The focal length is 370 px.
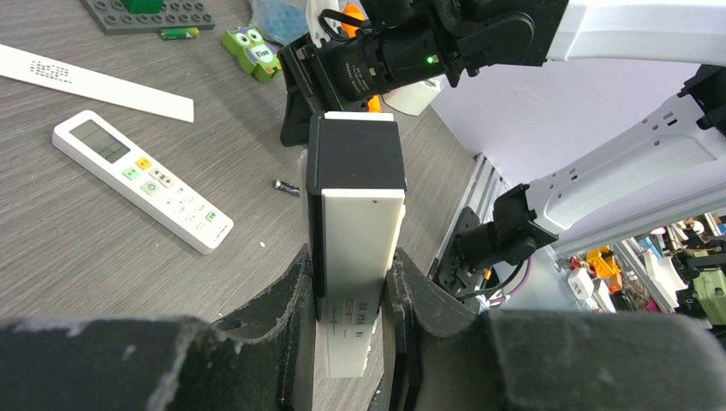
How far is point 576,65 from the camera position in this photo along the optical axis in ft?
2.16

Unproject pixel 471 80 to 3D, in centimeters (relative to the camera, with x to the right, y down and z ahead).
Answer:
(21.9, -25.4, 74.7)

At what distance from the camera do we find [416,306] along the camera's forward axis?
0.08 metres

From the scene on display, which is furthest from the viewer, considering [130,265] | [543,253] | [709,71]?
[543,253]

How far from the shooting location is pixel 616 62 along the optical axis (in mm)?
630

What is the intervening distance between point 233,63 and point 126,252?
26.6 centimetres

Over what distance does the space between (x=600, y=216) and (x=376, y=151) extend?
86.1 centimetres

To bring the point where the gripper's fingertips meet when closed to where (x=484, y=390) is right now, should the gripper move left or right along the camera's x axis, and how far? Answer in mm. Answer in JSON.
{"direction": "right", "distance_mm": 17}

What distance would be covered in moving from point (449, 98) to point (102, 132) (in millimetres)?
648

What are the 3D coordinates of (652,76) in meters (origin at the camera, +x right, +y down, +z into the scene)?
(0.490, -0.220, 0.619)

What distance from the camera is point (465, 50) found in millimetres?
288

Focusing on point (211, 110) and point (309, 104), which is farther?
point (211, 110)

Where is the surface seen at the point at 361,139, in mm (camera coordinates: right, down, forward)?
(0, -16, 90)

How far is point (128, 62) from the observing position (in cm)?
36.0

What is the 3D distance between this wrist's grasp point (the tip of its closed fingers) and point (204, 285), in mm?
221

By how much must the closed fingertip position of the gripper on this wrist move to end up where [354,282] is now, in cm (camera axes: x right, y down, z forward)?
(0.1, 0.4, -4.0)

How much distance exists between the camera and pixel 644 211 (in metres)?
0.74

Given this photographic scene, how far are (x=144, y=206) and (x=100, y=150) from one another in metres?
0.05

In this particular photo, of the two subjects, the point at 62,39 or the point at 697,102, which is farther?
the point at 697,102

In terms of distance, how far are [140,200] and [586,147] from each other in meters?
0.76

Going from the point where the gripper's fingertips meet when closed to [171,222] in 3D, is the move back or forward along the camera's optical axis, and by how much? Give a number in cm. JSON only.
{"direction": "forward", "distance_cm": 15.8}

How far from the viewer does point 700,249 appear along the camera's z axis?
1215 millimetres

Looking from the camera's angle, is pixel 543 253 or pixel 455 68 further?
pixel 543 253

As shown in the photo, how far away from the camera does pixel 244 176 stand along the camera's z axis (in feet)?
1.28

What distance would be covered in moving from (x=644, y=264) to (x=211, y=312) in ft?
4.77

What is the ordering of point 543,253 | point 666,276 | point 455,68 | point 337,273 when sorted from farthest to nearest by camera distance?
point 666,276 → point 543,253 → point 455,68 → point 337,273

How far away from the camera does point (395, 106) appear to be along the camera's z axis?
0.65m
